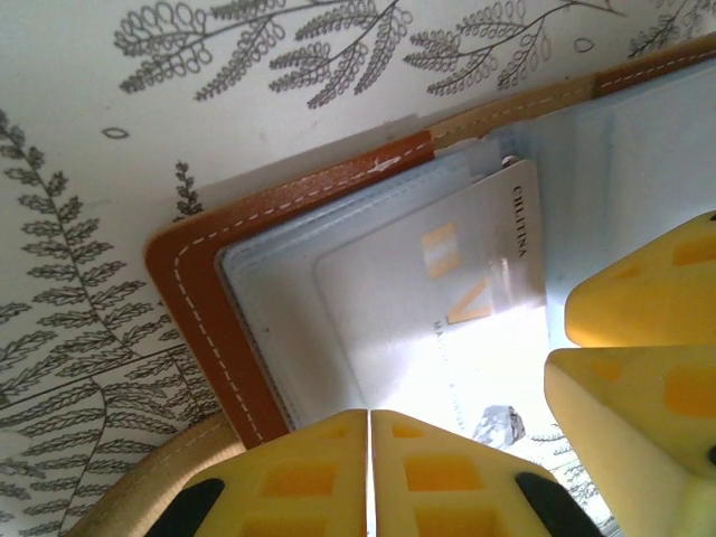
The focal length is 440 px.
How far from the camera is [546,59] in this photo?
9.8 centimetres

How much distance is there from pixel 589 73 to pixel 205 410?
0.384 ft

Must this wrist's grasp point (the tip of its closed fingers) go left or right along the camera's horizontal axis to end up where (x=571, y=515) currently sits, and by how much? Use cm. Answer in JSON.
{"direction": "right", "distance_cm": 2.4}

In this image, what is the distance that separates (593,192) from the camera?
4.33 inches

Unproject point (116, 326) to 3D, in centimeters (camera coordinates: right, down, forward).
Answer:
(-4.3, 1.0, 7.6)

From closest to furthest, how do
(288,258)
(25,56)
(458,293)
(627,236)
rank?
(25,56)
(288,258)
(458,293)
(627,236)

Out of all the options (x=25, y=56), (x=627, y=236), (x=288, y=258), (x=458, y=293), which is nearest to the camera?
(x=25, y=56)

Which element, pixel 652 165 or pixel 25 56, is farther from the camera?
pixel 652 165

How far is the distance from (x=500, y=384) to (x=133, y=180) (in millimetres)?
101

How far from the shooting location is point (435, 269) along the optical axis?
0.10 m

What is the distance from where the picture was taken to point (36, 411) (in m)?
0.07

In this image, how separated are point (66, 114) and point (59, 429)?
5.5 cm

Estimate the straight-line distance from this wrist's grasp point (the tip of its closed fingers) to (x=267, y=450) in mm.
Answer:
28

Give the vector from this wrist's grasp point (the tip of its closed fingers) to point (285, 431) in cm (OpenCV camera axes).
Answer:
(-1.8, 0.1, 0.0)

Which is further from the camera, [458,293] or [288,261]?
[458,293]

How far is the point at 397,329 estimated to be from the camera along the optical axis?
0.10 m

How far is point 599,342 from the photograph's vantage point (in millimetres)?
104

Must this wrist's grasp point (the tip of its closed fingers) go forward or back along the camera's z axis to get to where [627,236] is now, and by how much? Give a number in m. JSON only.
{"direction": "forward", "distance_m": 0.027}

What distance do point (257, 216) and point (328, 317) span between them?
25 mm

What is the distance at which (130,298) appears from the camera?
0.247ft

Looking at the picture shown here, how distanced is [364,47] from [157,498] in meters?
0.10

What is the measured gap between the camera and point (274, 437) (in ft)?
0.31

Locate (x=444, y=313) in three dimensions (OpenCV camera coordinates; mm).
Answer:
(19, 10, 100)

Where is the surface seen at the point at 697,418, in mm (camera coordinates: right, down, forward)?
(48, 21, 61)

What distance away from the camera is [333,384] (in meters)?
0.09

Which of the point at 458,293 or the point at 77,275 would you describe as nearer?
the point at 77,275
